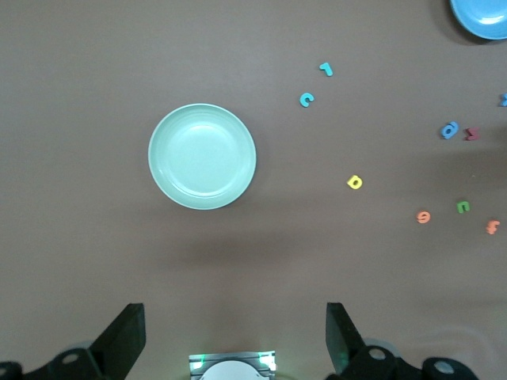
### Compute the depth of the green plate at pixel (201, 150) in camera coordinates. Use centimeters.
58.5 cm

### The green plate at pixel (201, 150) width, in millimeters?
197 mm

